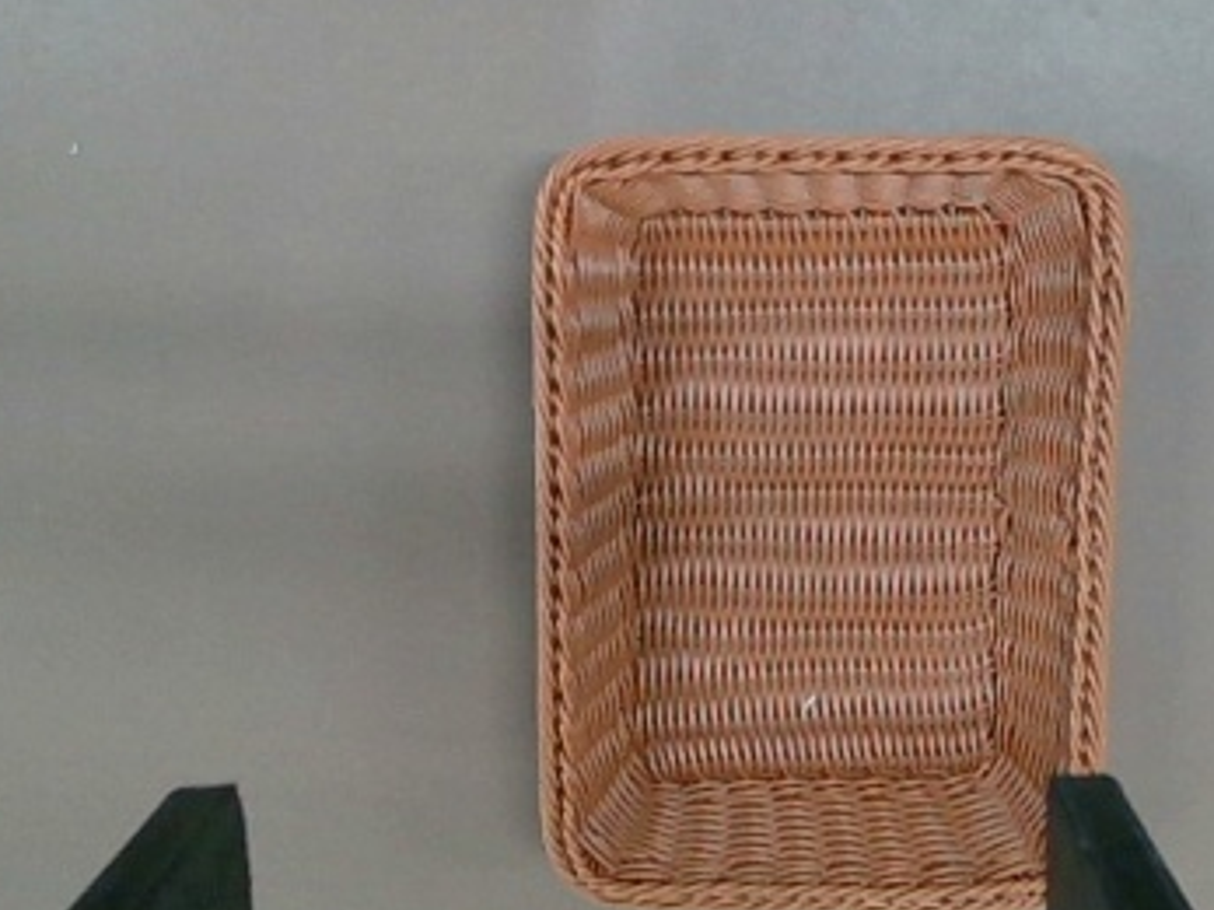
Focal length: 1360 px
[request] check: width of the basket @ (827, 358) < 38cm?
A: Yes
B: No
[reply] A
[request] Checking: how far is the basket @ (827, 358) from my camera right now?
A: 61.5cm
B: 134.6cm
C: 91.0cm
[reply] A
